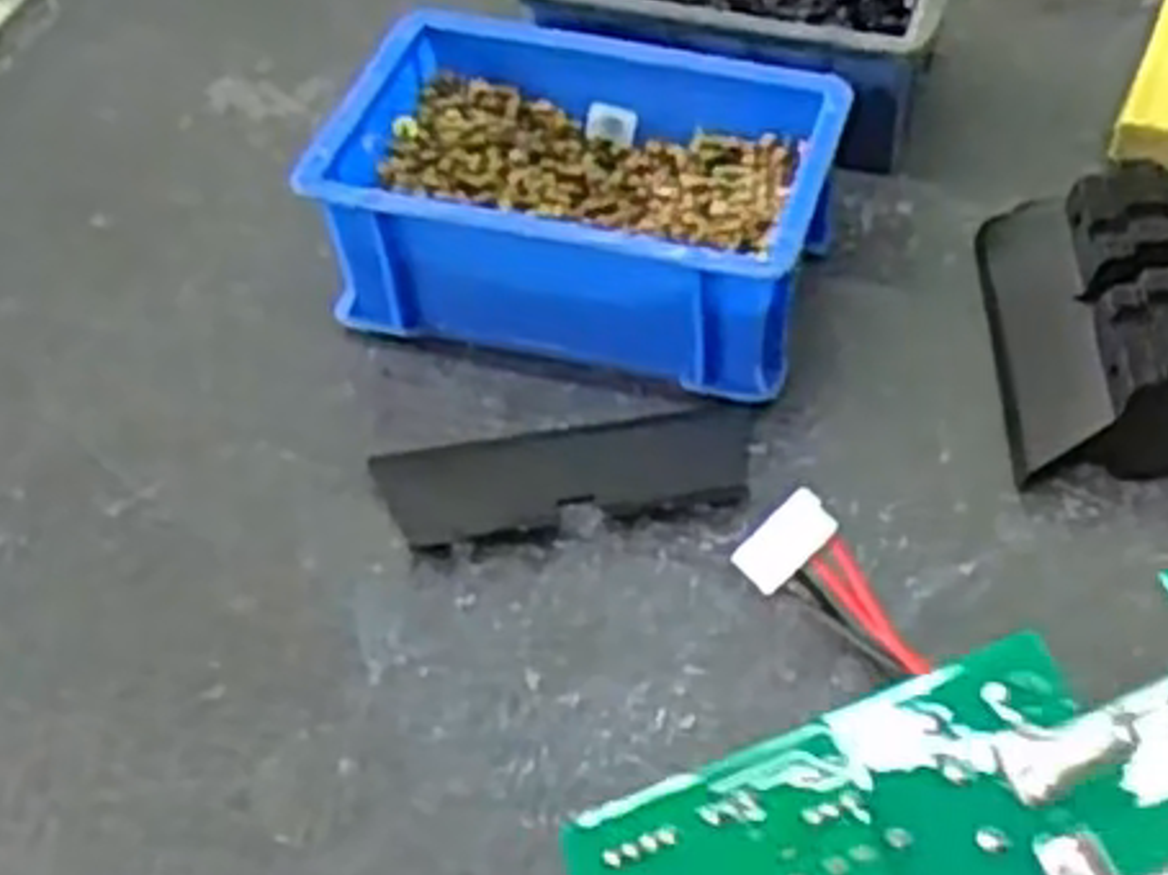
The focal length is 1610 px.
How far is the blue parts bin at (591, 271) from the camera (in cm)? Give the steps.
Edge pixels: (305, 149), (807, 244)
Actual span ≈ 16.0 cm
Apparent span = √((807 - 305)² + (244 - 149)²) = 511 px
Distance = focal length × actual span / apparent span = 1610 × 16.0 / 511 = 50.4 cm
